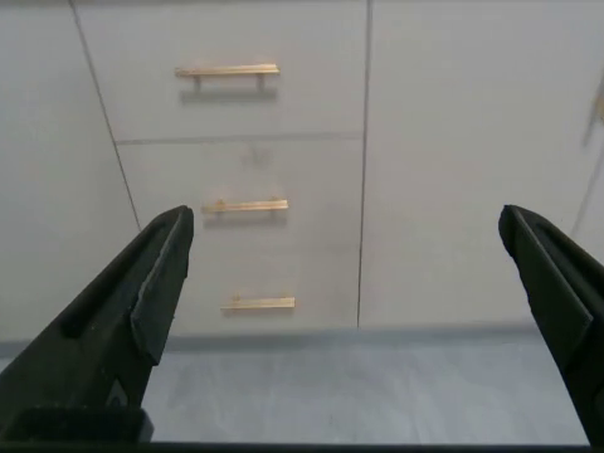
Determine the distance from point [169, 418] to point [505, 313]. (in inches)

Roughly 32.4 inches

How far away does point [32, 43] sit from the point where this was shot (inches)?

Roughly 24.2 inches

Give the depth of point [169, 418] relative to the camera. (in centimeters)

Roughly 87.2 centimeters

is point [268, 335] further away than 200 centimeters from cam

No

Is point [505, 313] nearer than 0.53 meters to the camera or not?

No

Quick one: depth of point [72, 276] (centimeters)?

Roughly 88.4 centimeters

